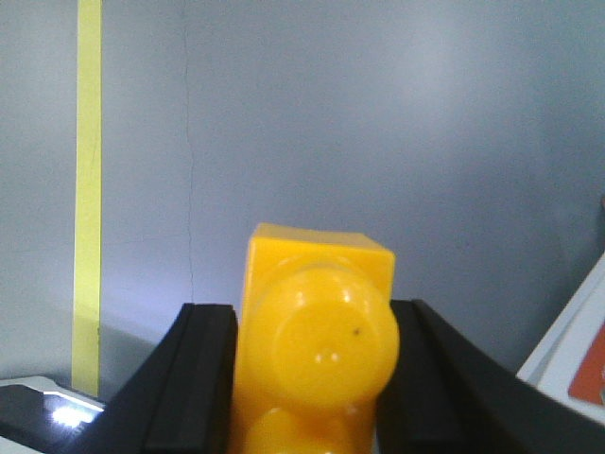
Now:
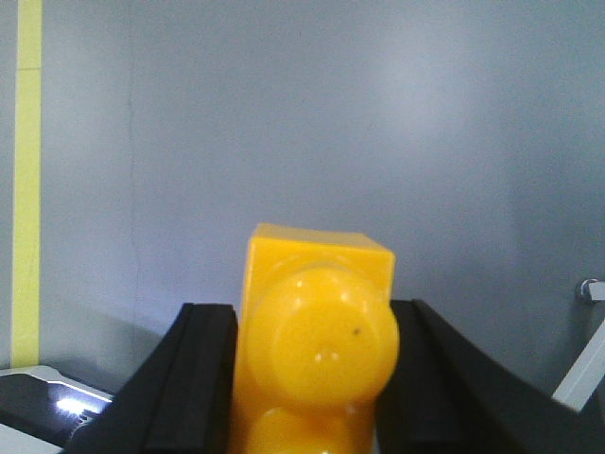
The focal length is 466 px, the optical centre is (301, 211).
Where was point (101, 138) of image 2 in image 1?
[160, 48]
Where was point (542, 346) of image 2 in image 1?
[572, 252]
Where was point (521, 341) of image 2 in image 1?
[553, 247]
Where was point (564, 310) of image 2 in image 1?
[593, 220]
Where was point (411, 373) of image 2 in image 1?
on the gripper
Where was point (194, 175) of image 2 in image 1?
[246, 84]
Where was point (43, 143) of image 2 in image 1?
[107, 50]
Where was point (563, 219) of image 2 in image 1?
[591, 137]
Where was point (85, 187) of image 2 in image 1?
[145, 92]
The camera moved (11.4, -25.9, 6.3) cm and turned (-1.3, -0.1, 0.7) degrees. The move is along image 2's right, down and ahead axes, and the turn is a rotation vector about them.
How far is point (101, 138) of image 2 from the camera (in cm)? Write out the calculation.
Match in image 1: (160, 48)
Lens distortion: small
With the camera's turn undone = (160, 48) rotated by (1.3, 0.1, -0.7) degrees = (158, 38)
Shift in y = 38 - 138 = -100 px
Pixels from centre = 38 - 211 = -173 px
Depth = (focal length · move down - pixels from centre · move ahead) / shift = (466 · (-25.9) - (-173) · 6.3) / (-100) = (-12069.4 - (-1089.9)) / (-100) = -10979.5 / (-100) = 109.8 cm
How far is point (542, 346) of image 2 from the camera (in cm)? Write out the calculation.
Match in image 1: (572, 252)
Lens distortion: small
With the camera's turn undone = (572, 252) rotated by (1.3, 0.1, -0.7) degrees = (573, 238)
Shift in y = 238 - 346 = -108 px
Pixels from centre = 238 - 211 = 27 px
Depth = (focal length · move down - pixels from centre · move ahead) / shift = (466 · (-25.9) - 27 · 6.3) / (-108) = (-12069.4 - 170.1) / (-108) = -12239.5 / (-108) = 113.3 cm
